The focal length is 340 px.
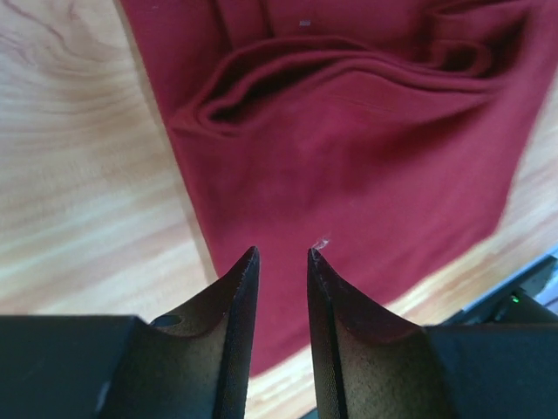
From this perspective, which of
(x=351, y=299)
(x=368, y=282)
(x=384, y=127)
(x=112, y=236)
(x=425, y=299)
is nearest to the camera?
(x=351, y=299)

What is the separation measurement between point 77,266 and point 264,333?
0.13 m

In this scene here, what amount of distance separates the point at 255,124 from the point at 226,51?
0.03m

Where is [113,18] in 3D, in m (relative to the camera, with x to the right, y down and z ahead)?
(-0.055, -0.062, 0.108)

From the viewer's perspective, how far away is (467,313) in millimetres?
407

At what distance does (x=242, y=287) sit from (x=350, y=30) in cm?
11.9

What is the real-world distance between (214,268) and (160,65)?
103mm

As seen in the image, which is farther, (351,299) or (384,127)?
(384,127)

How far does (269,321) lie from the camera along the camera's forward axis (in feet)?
0.73

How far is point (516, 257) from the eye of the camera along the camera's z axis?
0.40 m

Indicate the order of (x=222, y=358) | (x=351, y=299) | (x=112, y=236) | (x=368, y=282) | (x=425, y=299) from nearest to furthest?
(x=222, y=358), (x=351, y=299), (x=112, y=236), (x=368, y=282), (x=425, y=299)

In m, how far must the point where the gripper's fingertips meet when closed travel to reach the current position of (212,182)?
0.05

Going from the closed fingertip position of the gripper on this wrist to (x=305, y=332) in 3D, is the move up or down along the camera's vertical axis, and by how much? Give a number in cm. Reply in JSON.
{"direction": "down", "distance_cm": 6.8}

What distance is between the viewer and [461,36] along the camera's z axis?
176 millimetres

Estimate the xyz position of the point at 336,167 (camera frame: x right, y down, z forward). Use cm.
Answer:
(2.8, -2.4, 18.4)

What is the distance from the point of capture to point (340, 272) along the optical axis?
234 mm

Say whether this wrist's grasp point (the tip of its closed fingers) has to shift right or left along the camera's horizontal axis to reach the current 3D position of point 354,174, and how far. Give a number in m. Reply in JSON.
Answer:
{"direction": "right", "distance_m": 0.040}

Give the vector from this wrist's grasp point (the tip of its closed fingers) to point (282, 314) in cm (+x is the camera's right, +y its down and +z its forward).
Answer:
(-0.1, 4.8, 7.7)

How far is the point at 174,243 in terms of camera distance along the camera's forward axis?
162 millimetres

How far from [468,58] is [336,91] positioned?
85 millimetres

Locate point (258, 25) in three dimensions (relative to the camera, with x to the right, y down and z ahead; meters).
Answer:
(-0.010, -0.071, 0.129)

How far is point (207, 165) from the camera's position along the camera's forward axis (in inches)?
5.83

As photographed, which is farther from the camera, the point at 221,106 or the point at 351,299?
the point at 221,106

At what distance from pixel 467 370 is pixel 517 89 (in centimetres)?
24.2

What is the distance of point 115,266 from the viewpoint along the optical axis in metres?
0.15

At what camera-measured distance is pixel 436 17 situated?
0.16 meters

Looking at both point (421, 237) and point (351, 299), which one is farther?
point (421, 237)
